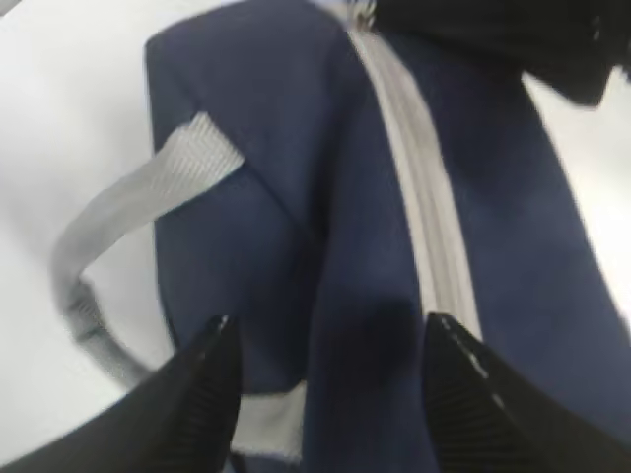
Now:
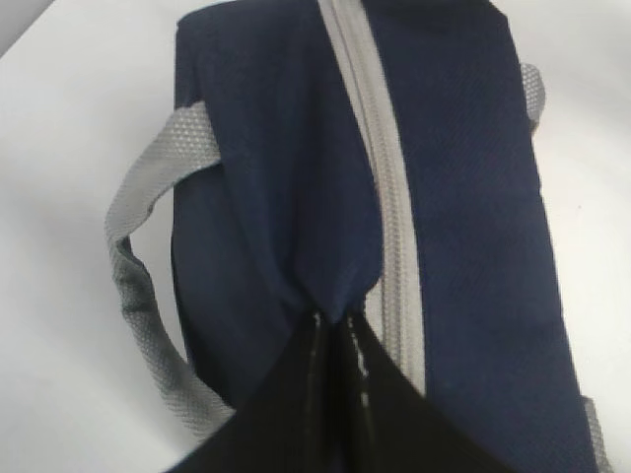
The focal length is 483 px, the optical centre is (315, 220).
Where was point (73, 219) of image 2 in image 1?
[51, 196]
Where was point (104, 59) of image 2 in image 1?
[102, 29]
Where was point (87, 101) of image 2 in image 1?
[79, 71]
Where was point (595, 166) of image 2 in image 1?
[600, 197]
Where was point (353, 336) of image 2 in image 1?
on the gripper
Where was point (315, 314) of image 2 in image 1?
moved
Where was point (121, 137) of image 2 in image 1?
[113, 114]
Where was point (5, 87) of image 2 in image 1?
out of view
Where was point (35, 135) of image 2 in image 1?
[19, 102]
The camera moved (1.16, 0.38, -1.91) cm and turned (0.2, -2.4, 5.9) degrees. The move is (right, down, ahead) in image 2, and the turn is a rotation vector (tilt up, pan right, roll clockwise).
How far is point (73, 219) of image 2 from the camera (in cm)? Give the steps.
Match in image 1: (51, 196)
Lens distortion: small
Without the rotation = (51, 196) rotated by (-0.2, 2.4, -5.9) degrees = (76, 224)
Disparity in y = 224 − 219 = 5 px, too small to triangulate
Depth by eye ≈ 37.4 cm
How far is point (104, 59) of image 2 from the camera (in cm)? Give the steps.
Match in image 1: (102, 29)
Lens distortion: small
Without the rotation = (102, 29) rotated by (-0.2, 2.4, -5.9) degrees = (108, 56)
Disparity in x = 108 − 104 = 4 px, too small to triangulate
Depth by eye ≈ 39.8 cm
